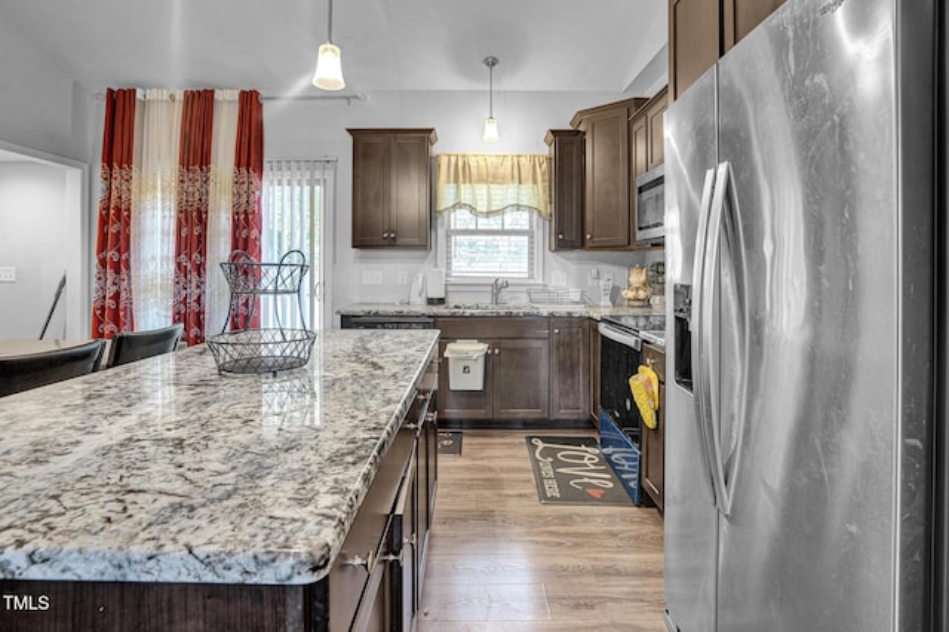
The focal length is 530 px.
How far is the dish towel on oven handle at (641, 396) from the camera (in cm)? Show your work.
Endpoints: (643, 364), (648, 428)
Real size ≈ 28.2 cm
Apparent size = sqrt((648 - 643)^2 + (428 - 364)^2) = 64 px
Distance from the camera = focal length * real size / apparent size = 530 * 28.2 / 64 = 233.5 cm
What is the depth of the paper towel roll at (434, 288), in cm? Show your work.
Endpoints: (435, 267), (436, 305)
Real size ≈ 30.3 cm
Apparent size = sqrt((436 - 435)^2 + (305 - 267)^2) = 38 px
Distance from the camera = focal length * real size / apparent size = 530 * 30.3 / 38 = 422.6 cm
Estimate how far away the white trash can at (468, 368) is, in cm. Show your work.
Endpoints: (466, 340), (466, 391)
Real size ≈ 35.6 cm
Apparent size = 391 - 340 = 51 px
Distance from the camera = focal length * real size / apparent size = 530 * 35.6 / 51 = 370.0 cm
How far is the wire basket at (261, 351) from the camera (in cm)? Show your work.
Endpoints: (207, 344), (316, 338)
Real size ≈ 27.3 cm
Apparent size = sqrt((316 - 207)^2 + (344 - 338)^2) = 109 px
Distance from the camera = focal length * real size / apparent size = 530 * 27.3 / 109 = 132.7 cm
